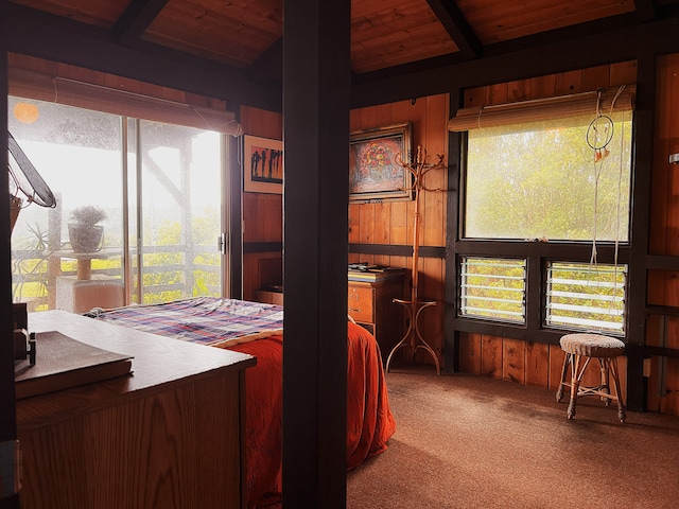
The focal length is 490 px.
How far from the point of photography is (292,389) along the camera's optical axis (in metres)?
1.17

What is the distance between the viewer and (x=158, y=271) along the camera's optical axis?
12.9 ft

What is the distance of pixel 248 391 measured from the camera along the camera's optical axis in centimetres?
188

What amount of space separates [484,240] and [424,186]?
0.73 m

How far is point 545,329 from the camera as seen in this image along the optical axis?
3.62m

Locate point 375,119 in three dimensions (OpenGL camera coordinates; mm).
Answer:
(331, 1260, -4578)

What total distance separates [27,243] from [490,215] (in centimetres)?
335

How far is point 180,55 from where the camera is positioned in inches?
153

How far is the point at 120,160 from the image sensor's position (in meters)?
3.67

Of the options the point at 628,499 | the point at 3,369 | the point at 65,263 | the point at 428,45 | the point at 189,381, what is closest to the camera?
the point at 3,369

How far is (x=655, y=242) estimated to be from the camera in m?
3.24

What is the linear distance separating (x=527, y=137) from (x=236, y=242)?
2.54 m

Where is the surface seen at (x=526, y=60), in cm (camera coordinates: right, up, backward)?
(139, 143, -364)

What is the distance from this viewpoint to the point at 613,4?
10.7 feet

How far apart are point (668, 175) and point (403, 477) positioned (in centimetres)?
255

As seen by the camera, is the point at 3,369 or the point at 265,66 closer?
the point at 3,369

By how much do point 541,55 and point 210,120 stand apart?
258 centimetres

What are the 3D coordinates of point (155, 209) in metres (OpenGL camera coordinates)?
(-1.45, 0.36, -3.88)

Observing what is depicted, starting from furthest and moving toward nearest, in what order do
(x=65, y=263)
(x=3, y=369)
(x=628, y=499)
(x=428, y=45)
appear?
(x=428, y=45), (x=65, y=263), (x=628, y=499), (x=3, y=369)

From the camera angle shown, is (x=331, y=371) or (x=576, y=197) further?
(x=576, y=197)

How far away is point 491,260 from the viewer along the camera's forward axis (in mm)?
3902

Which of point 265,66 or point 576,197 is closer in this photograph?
point 576,197

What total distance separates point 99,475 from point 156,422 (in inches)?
5.4
